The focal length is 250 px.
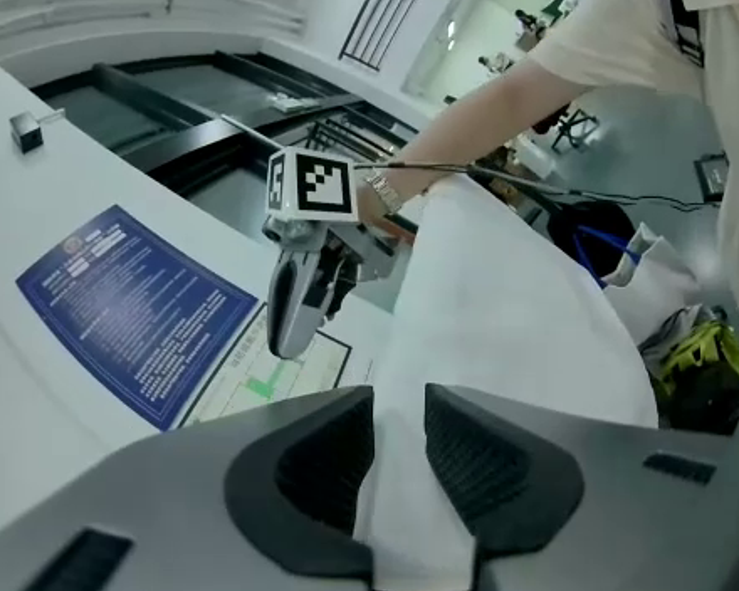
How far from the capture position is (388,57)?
3337 mm

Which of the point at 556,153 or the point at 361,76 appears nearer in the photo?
the point at 556,153

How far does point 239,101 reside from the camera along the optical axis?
194.4 cm

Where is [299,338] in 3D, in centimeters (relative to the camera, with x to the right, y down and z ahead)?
(-6.5, 4.0, 23.6)

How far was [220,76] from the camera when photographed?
2146 mm

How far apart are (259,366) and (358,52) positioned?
5.400 meters

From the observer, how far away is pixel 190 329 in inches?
16.93

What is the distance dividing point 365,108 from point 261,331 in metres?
3.759

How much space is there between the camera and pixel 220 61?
2232mm

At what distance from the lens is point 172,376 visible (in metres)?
0.376

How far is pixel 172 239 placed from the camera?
502 millimetres

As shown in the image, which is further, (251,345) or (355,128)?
(355,128)

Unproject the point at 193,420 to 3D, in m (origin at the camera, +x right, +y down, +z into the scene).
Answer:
(-0.282, 0.206, 0.359)

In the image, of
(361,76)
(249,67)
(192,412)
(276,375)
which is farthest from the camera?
(361,76)

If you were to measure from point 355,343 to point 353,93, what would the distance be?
3.900 m

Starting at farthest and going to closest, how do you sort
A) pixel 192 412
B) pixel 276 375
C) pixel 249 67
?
pixel 249 67 → pixel 276 375 → pixel 192 412

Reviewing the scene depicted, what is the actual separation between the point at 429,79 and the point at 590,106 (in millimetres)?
3980

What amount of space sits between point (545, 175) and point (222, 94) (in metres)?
3.822

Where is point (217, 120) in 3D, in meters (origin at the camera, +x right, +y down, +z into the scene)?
(-0.980, -1.049, 1.250)

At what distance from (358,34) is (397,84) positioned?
1.223 meters

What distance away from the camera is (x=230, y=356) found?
1.449 feet

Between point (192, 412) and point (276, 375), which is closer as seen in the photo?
point (192, 412)

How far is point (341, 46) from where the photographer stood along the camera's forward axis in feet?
11.005
